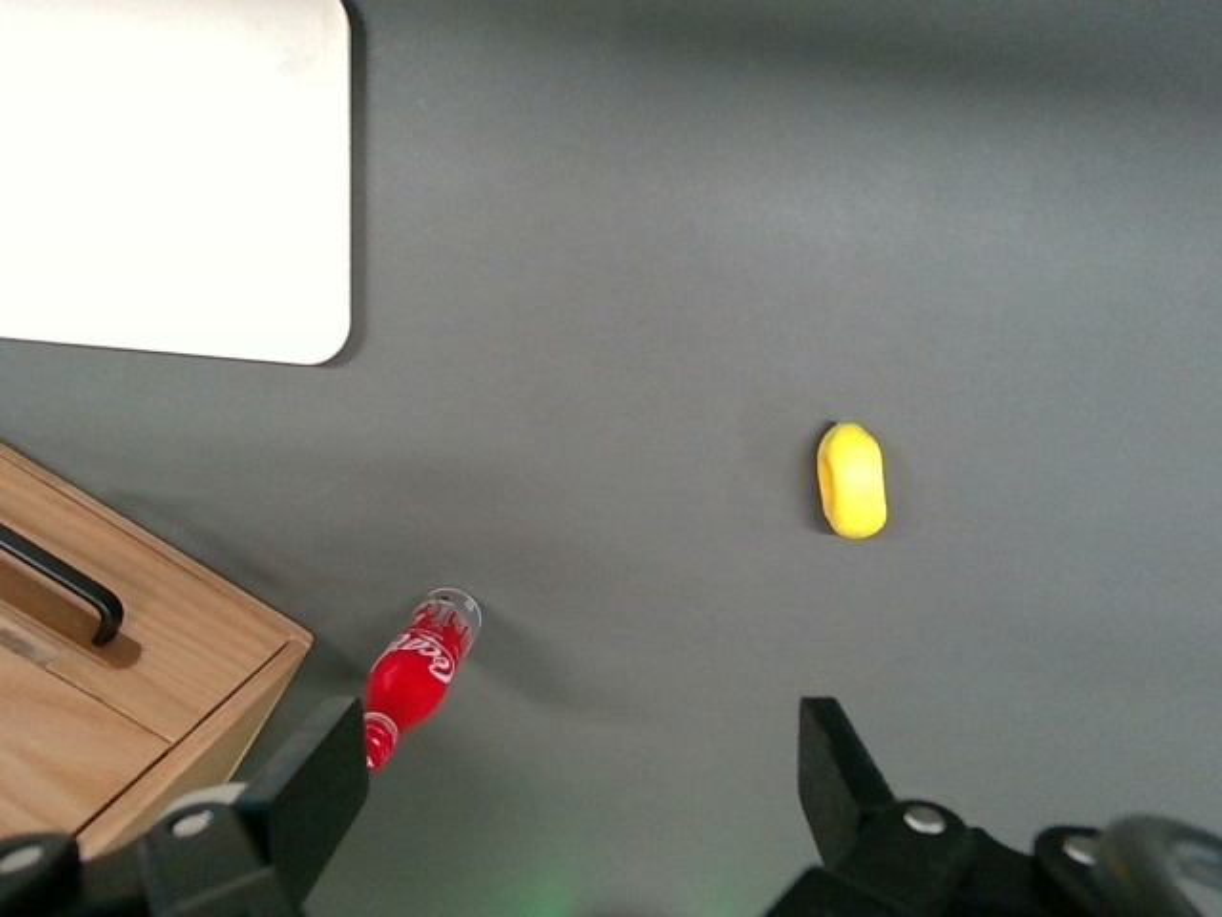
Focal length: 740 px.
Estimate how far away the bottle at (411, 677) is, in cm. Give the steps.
Physical span ≈ 5.1 cm
Edges: (380, 656), (442, 697)
Span in the image = √((442 − 380)² + (697 − 656)²) = 74 px
Distance from the camera = focal length × physical span ÷ span in the image = 740 × 5.1 ÷ 74 = 51.0 cm
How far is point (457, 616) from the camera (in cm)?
57.2
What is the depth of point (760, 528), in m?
0.580
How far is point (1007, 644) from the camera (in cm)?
59.4
